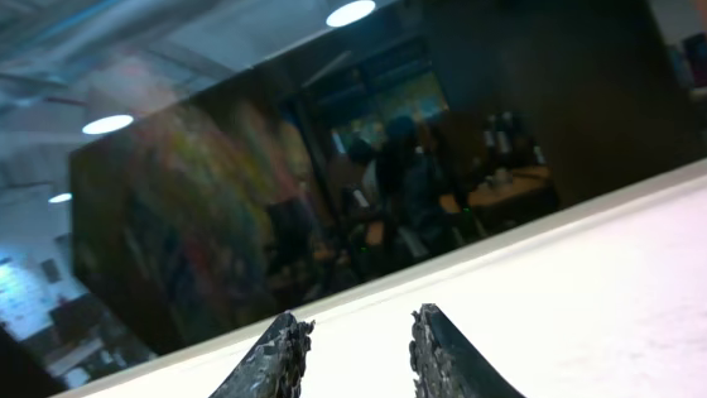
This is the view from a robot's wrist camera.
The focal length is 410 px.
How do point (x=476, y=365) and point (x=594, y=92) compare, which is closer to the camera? Point (x=476, y=365).
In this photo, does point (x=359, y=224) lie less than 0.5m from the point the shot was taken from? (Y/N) N.
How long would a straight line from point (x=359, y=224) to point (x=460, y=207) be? 0.189m.
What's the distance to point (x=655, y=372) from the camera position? 0.666m.
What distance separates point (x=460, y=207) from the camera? 0.750m.
